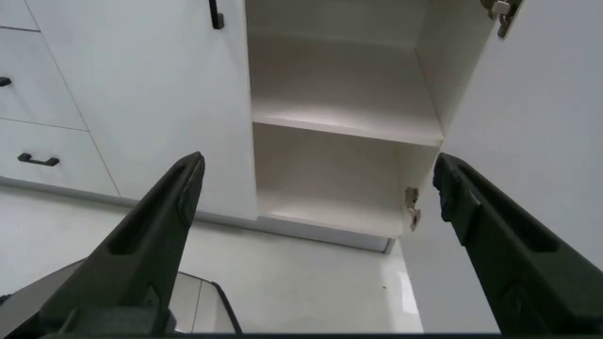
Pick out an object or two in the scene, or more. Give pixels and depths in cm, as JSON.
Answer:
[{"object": "shelf", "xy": [344, 127], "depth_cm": 58.1}]

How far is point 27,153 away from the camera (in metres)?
0.801

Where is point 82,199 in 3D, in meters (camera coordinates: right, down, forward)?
(-0.677, 0.090, 0.960)

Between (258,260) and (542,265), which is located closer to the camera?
(542,265)

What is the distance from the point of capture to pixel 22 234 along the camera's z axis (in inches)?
34.32

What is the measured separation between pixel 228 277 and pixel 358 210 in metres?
0.374

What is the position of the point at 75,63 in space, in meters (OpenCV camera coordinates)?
(-0.426, -0.206, 0.585)

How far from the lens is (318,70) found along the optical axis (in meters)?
0.753

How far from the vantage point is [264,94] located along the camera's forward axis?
0.658 meters

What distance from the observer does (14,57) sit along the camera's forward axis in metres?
0.607

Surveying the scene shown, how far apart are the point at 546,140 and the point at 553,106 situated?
3.7 centimetres

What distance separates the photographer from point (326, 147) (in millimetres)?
934

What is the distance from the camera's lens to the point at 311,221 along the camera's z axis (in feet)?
2.503

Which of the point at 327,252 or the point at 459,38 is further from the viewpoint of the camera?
the point at 327,252

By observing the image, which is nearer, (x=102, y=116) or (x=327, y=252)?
(x=102, y=116)

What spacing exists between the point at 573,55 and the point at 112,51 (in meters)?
0.669

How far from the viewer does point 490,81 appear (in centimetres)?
43.5

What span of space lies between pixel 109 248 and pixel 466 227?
0.105m
